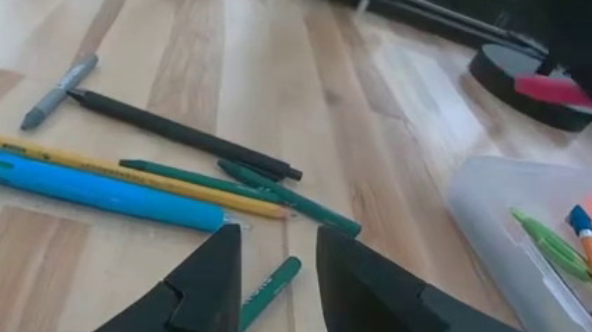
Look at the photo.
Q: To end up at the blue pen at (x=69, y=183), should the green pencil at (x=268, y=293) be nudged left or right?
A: left
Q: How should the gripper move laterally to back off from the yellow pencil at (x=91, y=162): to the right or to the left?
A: right
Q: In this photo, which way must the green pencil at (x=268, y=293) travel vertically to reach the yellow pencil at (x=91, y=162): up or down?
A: up
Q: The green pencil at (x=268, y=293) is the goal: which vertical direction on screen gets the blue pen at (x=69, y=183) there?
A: down
